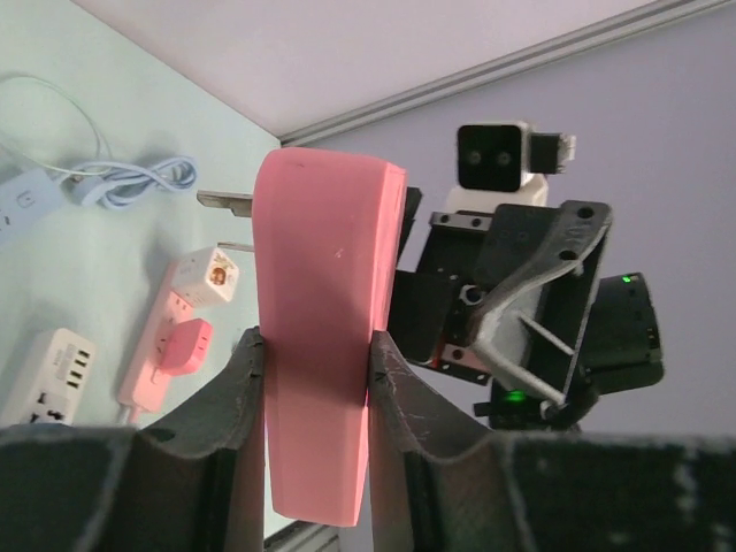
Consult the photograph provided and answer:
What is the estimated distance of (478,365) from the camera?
0.261 meters

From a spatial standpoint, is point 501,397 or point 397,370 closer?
point 397,370

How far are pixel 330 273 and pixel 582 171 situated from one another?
0.790m

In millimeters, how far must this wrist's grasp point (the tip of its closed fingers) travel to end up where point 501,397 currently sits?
229

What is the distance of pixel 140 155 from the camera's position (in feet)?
2.067

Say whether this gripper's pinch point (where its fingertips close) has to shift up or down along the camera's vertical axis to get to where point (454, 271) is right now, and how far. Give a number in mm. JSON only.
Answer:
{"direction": "up", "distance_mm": 22}

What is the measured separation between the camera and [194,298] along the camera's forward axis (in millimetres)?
605

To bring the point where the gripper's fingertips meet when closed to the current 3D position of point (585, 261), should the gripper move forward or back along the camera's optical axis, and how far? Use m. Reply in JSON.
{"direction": "forward", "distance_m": 0.099}

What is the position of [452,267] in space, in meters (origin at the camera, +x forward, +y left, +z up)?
(0.300, -0.050, 0.005)

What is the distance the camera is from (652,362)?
319mm

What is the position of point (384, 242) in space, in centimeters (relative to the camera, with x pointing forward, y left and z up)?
(11.6, -0.4, 0.8)

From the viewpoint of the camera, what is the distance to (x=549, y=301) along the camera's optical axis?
24.5 centimetres

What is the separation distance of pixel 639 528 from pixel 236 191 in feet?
2.756

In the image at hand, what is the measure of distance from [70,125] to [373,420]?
601 mm

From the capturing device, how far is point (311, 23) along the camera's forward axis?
69.4 cm

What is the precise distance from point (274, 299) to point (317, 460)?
4.2 cm

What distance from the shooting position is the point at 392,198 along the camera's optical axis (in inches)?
4.52

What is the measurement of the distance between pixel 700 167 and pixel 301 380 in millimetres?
829

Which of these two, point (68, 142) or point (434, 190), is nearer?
point (68, 142)

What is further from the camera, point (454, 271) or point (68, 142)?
point (68, 142)

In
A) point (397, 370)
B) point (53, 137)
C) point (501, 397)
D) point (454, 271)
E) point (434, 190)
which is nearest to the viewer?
point (397, 370)

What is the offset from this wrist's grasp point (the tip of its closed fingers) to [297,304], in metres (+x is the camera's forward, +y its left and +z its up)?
(-0.030, 0.004, 0.012)

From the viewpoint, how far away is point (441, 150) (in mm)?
916

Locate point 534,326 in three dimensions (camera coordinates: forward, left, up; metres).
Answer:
(0.224, -0.073, -0.022)

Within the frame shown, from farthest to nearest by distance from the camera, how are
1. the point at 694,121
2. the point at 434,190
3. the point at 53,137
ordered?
the point at 434,190
the point at 694,121
the point at 53,137

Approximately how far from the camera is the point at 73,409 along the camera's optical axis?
1.461ft

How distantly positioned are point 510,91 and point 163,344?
0.698 metres
